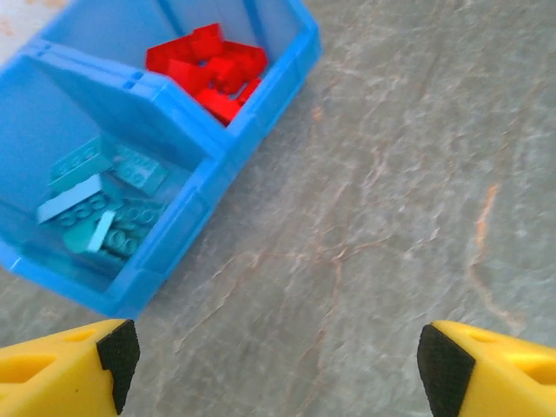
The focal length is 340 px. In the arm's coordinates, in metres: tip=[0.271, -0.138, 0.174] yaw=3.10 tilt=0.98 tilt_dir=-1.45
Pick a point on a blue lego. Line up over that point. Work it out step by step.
Blue lego: at (93, 158)
Going straight down, the gripper lands at: (337, 373)
Error right in the picture ≈ -0.206 m
Error up in the picture ≈ 0.184 m
Picture right, in the arm's axes = (cos(yaw), sin(yaw)) = (cos(3.10), sin(3.10)) = (-0.999, 0.042)
Picture up, in the arm's axes = (-sin(yaw), cos(yaw)) = (-0.042, -0.999)
Move = error right * picture right + error up * picture up = -0.206 * (-0.999, 0.042) + 0.184 * (-0.042, -0.999) = (0.198, -0.192) m
Target = tip + move = (0.271, -0.138) + (0.198, -0.192) = (0.469, -0.330) m
Length of the move = sqrt(0.198^2 + (-0.192)^2) = 0.276 m
Lined up before moving (within 0.02 m)? 0.276 >= 0.02, so no
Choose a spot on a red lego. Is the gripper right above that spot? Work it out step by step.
Red lego: at (207, 43)
Going straight down, the gripper lands at: (337, 373)
Error right in the picture ≈ -0.107 m
Error up in the picture ≈ 0.326 m
Picture right, in the arm's axes = (cos(yaw), sin(yaw)) = (cos(3.10), sin(3.10)) = (-0.999, 0.042)
Picture up, in the arm's axes = (-sin(yaw), cos(yaw)) = (-0.042, -0.999)
Move = error right * picture right + error up * picture up = -0.107 * (-0.999, 0.042) + 0.326 * (-0.042, -0.999) = (0.093, -0.330) m
Target = tip + move = (0.271, -0.138) + (0.093, -0.330) = (0.364, -0.468) m
Length of the move = sqrt(0.093^2 + (-0.330)^2) = 0.343 m
Lined up (within 0.02 m)? 0.343 >= 0.02, so no
